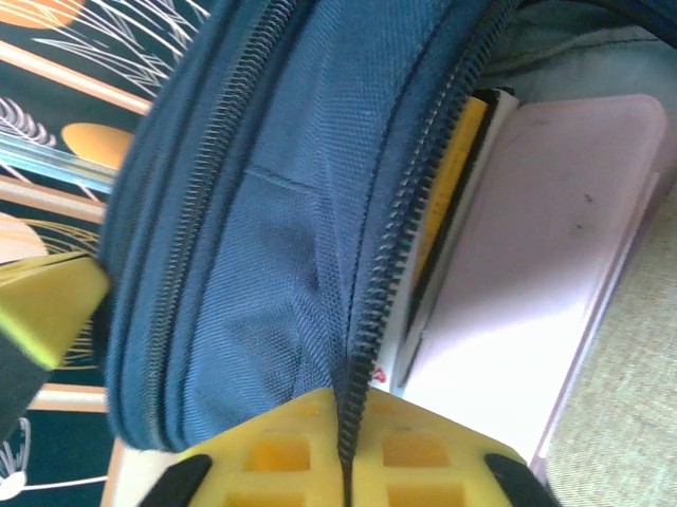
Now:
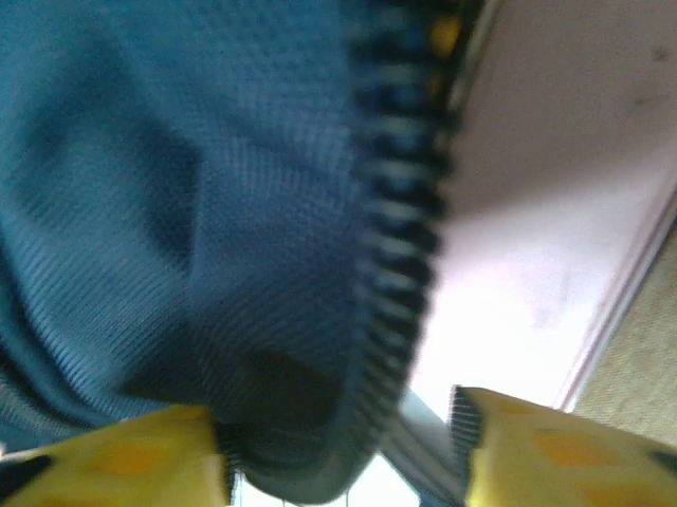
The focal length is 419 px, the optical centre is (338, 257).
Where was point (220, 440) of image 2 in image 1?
on the gripper
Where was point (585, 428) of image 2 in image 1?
on the gripper
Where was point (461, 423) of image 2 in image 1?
on the gripper
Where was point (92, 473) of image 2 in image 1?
on the gripper
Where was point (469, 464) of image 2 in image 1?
on the gripper
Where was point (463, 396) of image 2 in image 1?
on the gripper
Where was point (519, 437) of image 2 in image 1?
on the gripper
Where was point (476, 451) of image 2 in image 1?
on the gripper
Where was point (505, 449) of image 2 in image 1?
on the gripper
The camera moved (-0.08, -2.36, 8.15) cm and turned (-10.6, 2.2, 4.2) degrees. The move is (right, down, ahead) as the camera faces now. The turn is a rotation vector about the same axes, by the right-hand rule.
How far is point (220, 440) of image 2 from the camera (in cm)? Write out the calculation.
Match in image 1: it moves with the camera, so can't triangulate
Depth by eye ≈ 8.0 cm
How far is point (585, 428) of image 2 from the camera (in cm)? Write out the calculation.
Match in image 1: it moves with the camera, so can't triangulate
Depth by eye ≈ 7.0 cm
